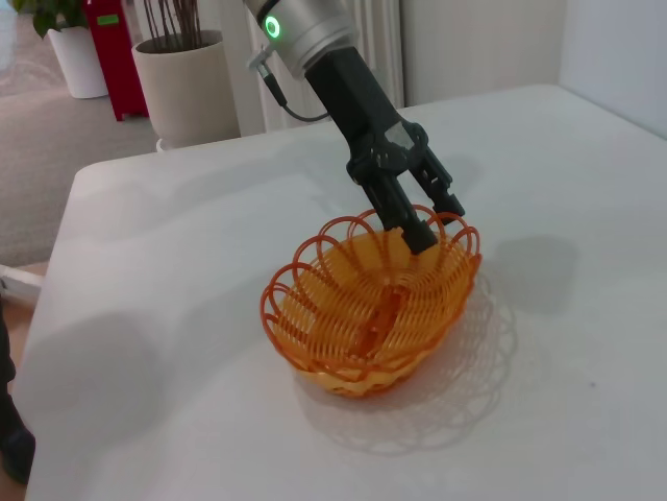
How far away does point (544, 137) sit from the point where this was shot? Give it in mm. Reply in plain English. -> The camera is separated from point (544, 137) by 658 millimeters.
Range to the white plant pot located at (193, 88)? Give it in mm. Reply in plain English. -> The z-distance from the camera to the white plant pot located at (193, 88) is 1736 millimeters.
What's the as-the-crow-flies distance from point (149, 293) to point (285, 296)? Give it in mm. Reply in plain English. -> The vector from point (149, 293) to point (285, 296) has a length of 118 millimeters.
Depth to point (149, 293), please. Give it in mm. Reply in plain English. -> The distance between the lens and point (149, 293) is 482 millimeters.
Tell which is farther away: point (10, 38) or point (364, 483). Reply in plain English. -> Of point (10, 38) and point (364, 483), the more distant from the viewpoint is point (10, 38).
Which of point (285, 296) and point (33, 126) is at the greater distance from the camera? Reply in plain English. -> Between point (33, 126) and point (285, 296), the one that lies farther from the camera is point (33, 126).
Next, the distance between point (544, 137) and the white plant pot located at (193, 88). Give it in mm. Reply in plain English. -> From point (544, 137) to the white plant pot located at (193, 88) it is 1283 millimeters.
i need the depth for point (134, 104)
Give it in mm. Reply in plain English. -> In camera coordinates, point (134, 104) has a depth of 2695 millimeters.
